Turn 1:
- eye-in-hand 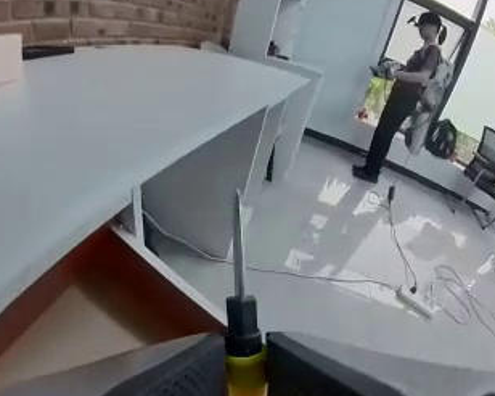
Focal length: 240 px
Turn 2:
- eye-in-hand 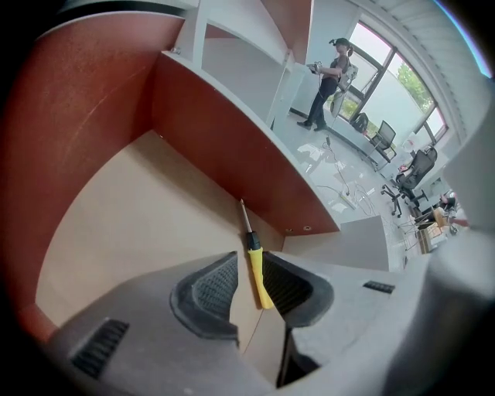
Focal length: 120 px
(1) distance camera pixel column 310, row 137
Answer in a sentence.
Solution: The range from the camera to pixel column 310, row 137 is 1.544 m.
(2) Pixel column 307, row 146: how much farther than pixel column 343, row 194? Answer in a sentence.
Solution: Pixel column 307, row 146 sits deeper in the scene than pixel column 343, row 194, by 0.390 m.
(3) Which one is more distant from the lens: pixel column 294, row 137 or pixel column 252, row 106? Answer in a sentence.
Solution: For pixel column 294, row 137 versus pixel column 252, row 106, the deeper object is pixel column 294, row 137.
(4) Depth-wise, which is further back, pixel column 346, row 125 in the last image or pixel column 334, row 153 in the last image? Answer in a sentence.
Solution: Of pixel column 346, row 125 in the last image and pixel column 334, row 153 in the last image, the one sitting further away is pixel column 346, row 125 in the last image.
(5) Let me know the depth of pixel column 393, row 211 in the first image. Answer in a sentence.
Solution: Along the camera's viewing axis, pixel column 393, row 211 in the first image is 1.830 m out.
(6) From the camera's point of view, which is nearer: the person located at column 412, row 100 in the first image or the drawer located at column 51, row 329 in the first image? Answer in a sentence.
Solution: Between the drawer located at column 51, row 329 in the first image and the person located at column 412, row 100 in the first image, the nearer to the camera turns out to be the drawer.
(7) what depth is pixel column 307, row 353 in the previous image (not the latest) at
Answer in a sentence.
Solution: The camera sees pixel column 307, row 353 in the previous image (not the latest) at a depth of 0.072 m.
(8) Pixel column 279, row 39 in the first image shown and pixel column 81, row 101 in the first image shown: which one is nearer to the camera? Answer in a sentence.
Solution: The nearer to the camera, of pixel column 279, row 39 in the first image shown and pixel column 81, row 101 in the first image shown, is pixel column 81, row 101 in the first image shown.
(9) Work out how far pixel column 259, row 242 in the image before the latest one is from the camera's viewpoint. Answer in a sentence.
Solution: In camera coordinates, pixel column 259, row 242 in the image before the latest one has a depth of 1.166 m.
